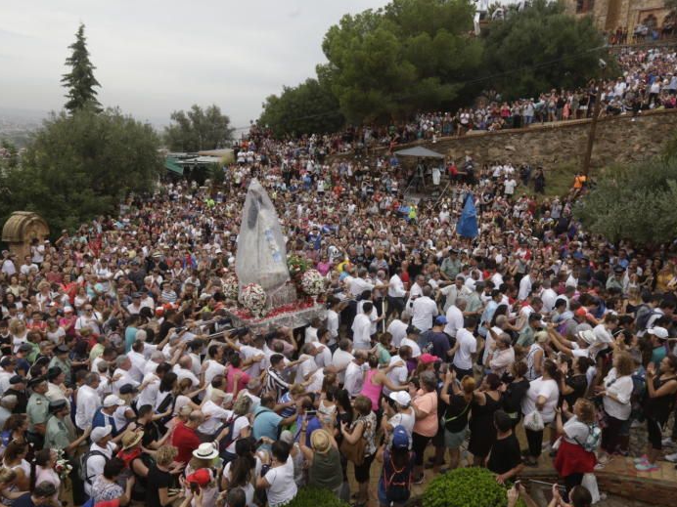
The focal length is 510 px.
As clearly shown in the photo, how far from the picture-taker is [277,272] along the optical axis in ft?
35.8

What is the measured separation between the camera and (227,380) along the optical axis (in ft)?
23.2

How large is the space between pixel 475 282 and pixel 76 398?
7264 mm

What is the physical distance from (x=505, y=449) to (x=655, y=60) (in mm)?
30907

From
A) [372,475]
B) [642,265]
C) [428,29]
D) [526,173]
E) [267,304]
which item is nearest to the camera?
[372,475]

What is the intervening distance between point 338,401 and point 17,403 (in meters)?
4.05

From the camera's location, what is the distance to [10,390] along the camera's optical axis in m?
6.89

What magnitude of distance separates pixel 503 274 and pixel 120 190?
22.9 meters

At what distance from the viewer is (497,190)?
22.2m

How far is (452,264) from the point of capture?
40.9 ft

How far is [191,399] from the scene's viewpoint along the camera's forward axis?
665 cm

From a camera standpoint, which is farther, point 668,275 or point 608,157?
point 608,157

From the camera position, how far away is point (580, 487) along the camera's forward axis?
165 inches

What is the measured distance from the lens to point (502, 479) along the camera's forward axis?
555cm

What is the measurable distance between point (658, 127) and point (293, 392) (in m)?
24.3

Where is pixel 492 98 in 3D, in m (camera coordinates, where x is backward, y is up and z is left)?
(-30.46, 9.37, -9.30)

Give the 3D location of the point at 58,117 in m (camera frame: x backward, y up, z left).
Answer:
(-29.08, 7.55, 15.51)

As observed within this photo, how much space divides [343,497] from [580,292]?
678 centimetres

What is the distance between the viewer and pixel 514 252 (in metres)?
14.4

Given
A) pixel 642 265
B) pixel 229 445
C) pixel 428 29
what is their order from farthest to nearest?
pixel 428 29 > pixel 642 265 > pixel 229 445

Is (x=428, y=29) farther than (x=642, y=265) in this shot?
Yes

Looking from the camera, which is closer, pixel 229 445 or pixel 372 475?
pixel 229 445

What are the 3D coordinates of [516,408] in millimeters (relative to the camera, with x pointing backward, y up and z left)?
(-6270, -1914, -2192)
